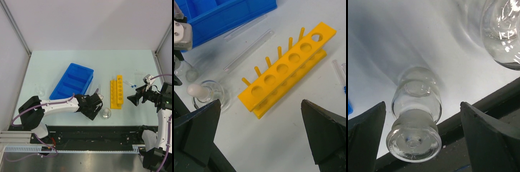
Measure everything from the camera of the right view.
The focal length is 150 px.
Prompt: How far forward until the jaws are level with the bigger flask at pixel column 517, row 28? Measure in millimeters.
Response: 12 mm

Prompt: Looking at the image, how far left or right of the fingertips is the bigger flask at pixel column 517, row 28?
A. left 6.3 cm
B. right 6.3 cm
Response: B.

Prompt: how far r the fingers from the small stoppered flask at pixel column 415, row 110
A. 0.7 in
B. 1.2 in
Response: B.

